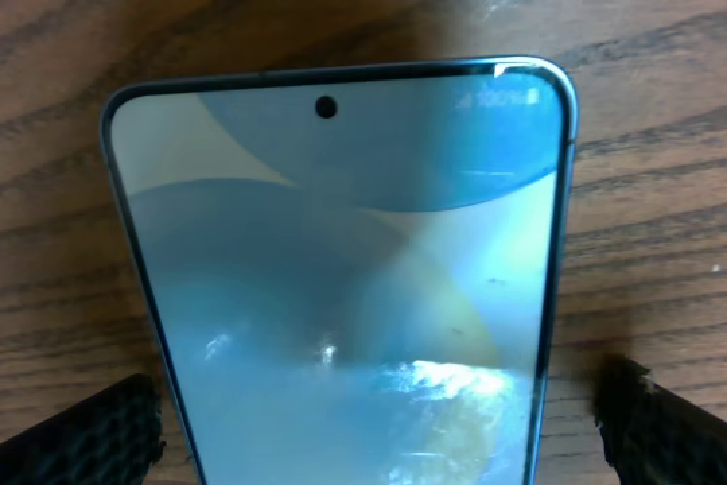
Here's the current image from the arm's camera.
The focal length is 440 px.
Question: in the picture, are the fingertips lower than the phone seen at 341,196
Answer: Yes.

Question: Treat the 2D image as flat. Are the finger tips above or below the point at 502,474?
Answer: The finger tips appear above the point at 502,474 in the 2D image.

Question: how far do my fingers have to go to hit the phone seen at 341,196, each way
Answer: Your fingertips get to the phone seen at 341,196 if you move the hand 0.4 centimeters to the left, 4.6 centimeters up and 0.1 centimeters forward.

